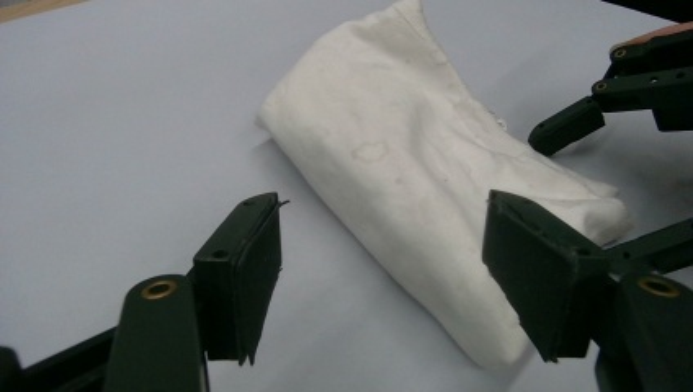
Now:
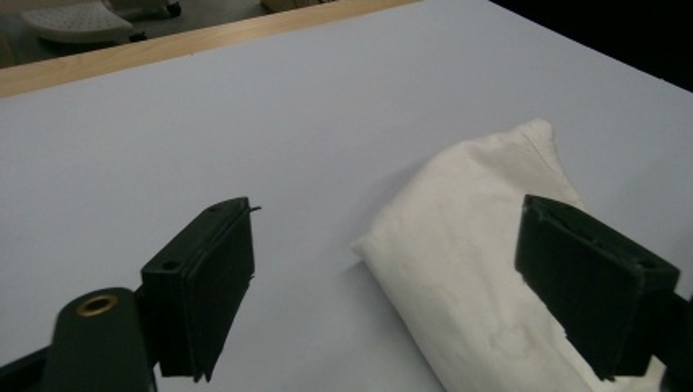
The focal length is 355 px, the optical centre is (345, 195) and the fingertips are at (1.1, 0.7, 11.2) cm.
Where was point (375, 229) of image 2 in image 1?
[269, 98]
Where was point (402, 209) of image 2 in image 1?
[293, 79]
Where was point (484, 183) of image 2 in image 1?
[366, 56]
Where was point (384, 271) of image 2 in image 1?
[287, 139]
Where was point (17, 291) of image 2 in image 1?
out of view
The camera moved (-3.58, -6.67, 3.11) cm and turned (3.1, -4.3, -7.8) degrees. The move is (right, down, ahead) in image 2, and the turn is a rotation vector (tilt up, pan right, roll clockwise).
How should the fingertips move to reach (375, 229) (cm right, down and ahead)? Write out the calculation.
In image 1: (269, 98)
Lens distortion: small
Without the rotation = (269, 98) rotated by (-3.1, 4.3, 7.8) degrees = (309, 112)
Shift in y = 112 − 229 = -117 px
Pixels from centre = 112 − 195 = -83 px
Depth = (focal length × move down − pixels from centre × move ahead) / shift = (355 × (-6.67) − (-83) × 3.11) / (-117) = (-2367.85 − (-258.13)) / (-117) = -2109.72 / (-117) = 18.0 cm
Right of the camera = (x − centre x) × depth / focal length = (375 − 345) × 18.0 / 355 = 1.5 cm
Down from the camera = (y − centre y) × depth / focal length = (229 − 195) × 18.0 / 355 = 1.7 cm
From the fingertips = (right, down, depth) − fingertips = (1.5, 1.7, 18.0) − (1.1, 0.7, 11.2) = (0.4, 1.0, 6.8) cm
Between the fingers? no
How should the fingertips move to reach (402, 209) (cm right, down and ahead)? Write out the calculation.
In image 1: (293, 79)
Lens distortion: small
Without the rotation = (293, 79) rotated by (-3.1, 4.3, 7.8) degrees = (335, 97)
Shift in y = 97 − 209 = -112 px
Pixels from centre = 97 − 195 = -98 px
Depth = (focal length × move down − pixels from centre × move ahead) / shift = (355 × (-6.67) − (-98) × 3.11) / (-112) = (-2367.85 − (-304.78)) / (-112) = -2063.07 / (-112) = 18.4 cm
Right of the camera = (x − centre x) × depth / focal length = (402 − 345) × 18.4 / 355 = 3.0 cm
Down from the camera = (y − centre y) × depth / focal length = (209 − 195) × 18.4 / 355 = 0.7 cm
From the fingertips = (right, down, depth) − fingertips = (3.0, 0.7, 18.4) − (1.1, 0.7, 11.2) = (1.9, 0.0, 7.2) cm
Between the fingers? no
